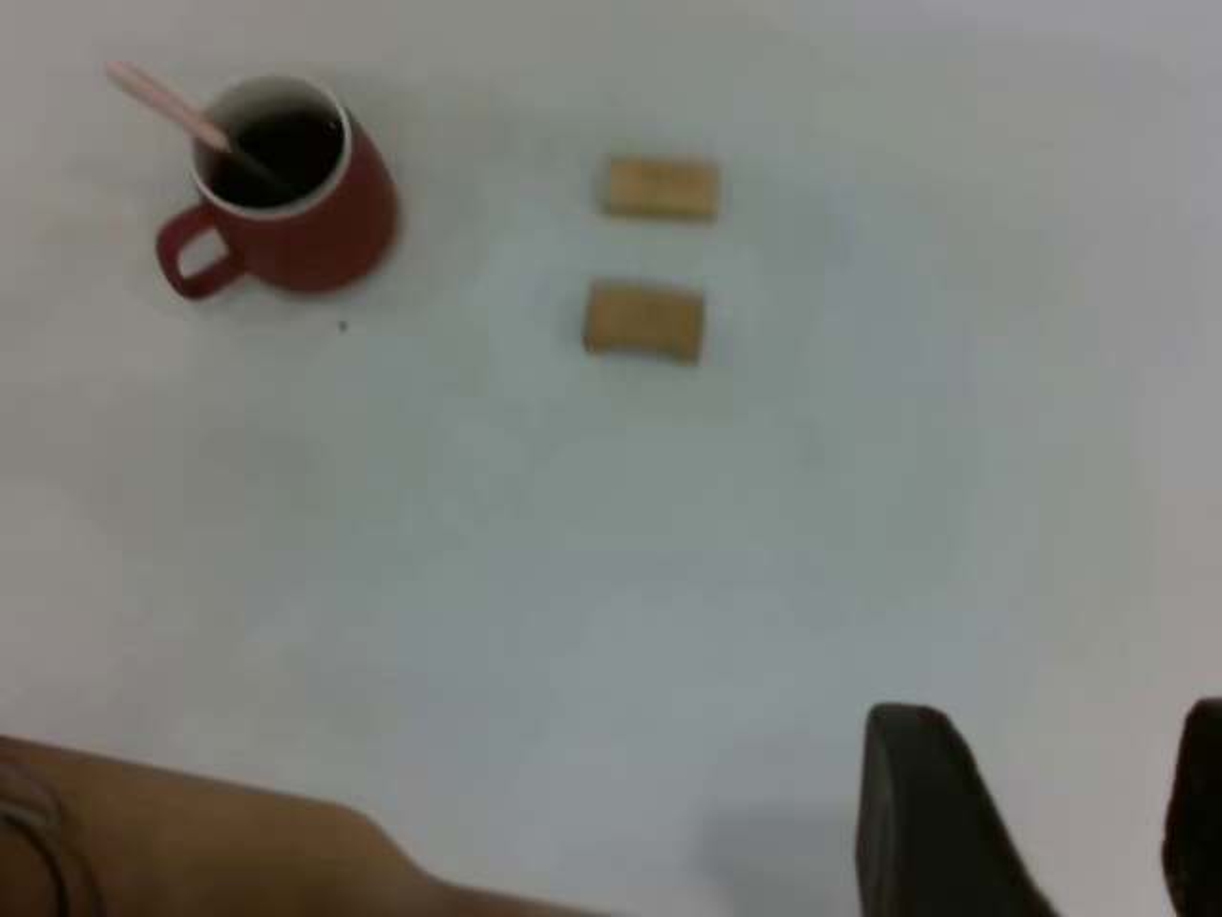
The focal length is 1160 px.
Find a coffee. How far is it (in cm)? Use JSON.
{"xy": [294, 144], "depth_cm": 59.1}
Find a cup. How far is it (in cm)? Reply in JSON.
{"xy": [316, 243], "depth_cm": 56.9}
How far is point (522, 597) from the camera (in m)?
0.580
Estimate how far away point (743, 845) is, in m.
0.545
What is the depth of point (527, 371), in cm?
61.2
